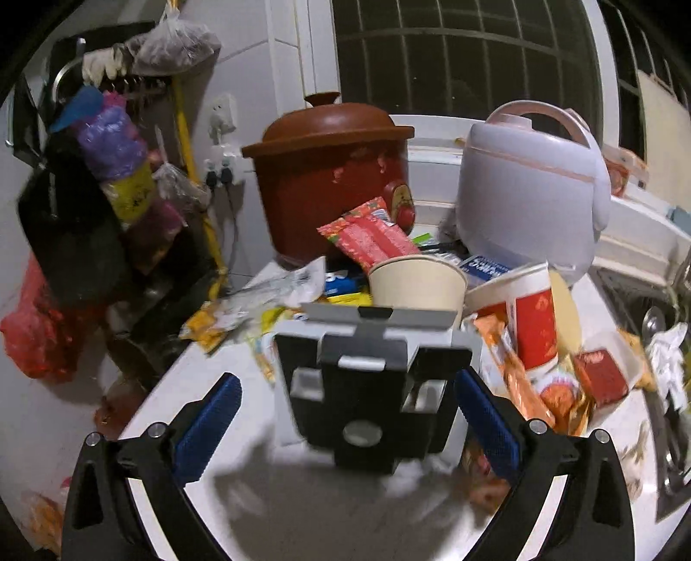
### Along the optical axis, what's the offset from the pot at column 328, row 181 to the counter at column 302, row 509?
-5.0 inches

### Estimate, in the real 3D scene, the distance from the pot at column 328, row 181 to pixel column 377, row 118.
4.1 inches

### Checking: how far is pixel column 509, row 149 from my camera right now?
7.7 inches

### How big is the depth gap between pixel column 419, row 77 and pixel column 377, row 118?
9.5 inches

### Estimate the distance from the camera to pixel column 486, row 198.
9.5 inches

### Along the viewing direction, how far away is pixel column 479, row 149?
9.0 inches

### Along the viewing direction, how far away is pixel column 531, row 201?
7.8 inches

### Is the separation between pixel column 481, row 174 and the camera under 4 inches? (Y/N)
N

